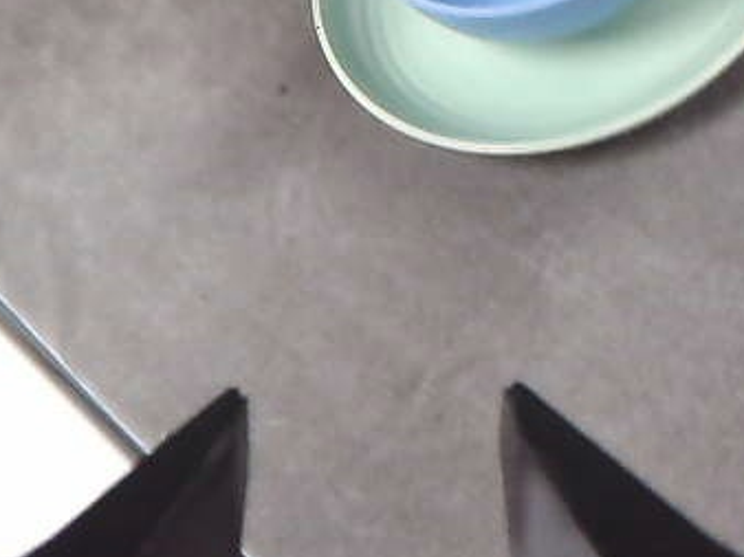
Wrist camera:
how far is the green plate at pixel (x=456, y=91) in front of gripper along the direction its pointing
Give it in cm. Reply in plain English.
Approx. 28.6 centimetres.
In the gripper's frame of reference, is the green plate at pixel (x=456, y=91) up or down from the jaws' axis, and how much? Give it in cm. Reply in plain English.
It's 4.0 centimetres down in the gripper's frame.
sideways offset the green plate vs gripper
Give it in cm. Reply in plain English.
Should be 3.5 centimetres to the right.
